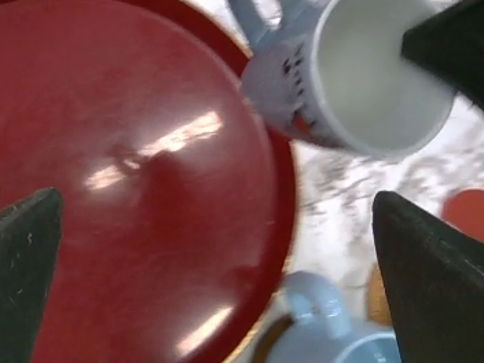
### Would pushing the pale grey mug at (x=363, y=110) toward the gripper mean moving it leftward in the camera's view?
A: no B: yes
B: yes

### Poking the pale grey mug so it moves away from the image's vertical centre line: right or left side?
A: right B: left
B: left

